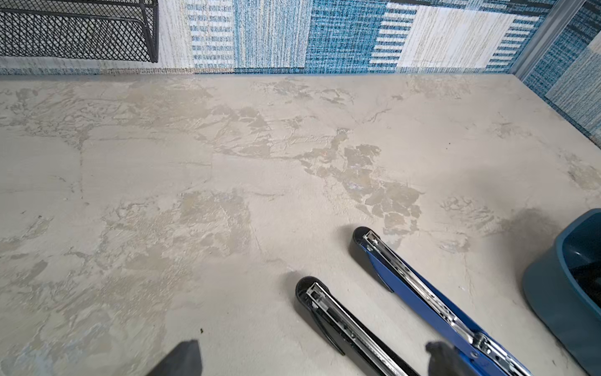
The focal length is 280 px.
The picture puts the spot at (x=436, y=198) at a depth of 37 centimeters.
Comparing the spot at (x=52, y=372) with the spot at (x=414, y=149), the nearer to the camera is the spot at (x=52, y=372).
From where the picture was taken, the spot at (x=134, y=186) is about 32 centimeters away.
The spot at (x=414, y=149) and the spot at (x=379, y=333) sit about 27 centimeters from each other.
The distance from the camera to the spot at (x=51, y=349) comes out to 22 centimeters.
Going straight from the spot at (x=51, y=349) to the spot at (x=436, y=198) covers 42 centimeters.
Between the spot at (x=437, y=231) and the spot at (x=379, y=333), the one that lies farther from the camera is the spot at (x=437, y=231).
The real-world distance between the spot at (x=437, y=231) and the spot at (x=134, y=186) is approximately 36 centimeters.
